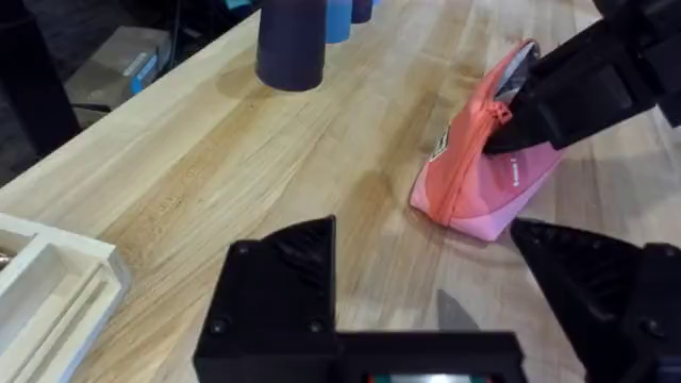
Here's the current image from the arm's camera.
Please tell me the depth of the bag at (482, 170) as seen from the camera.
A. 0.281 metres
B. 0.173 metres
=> A
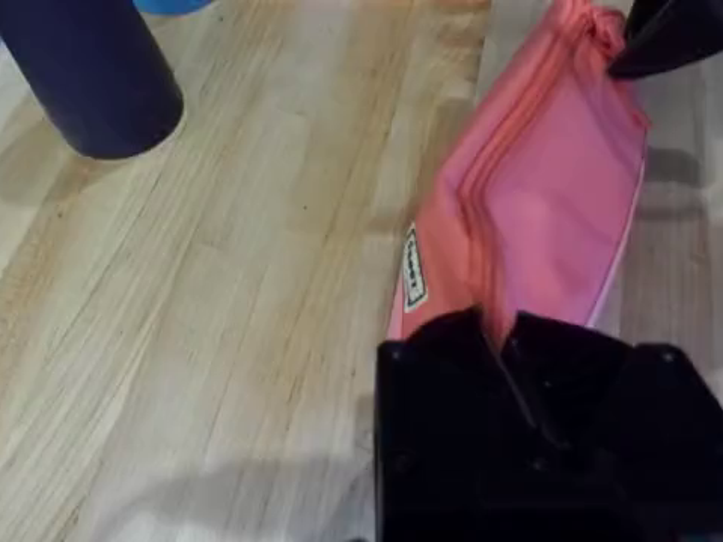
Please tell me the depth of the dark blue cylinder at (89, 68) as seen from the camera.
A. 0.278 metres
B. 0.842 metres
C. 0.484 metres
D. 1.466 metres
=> A
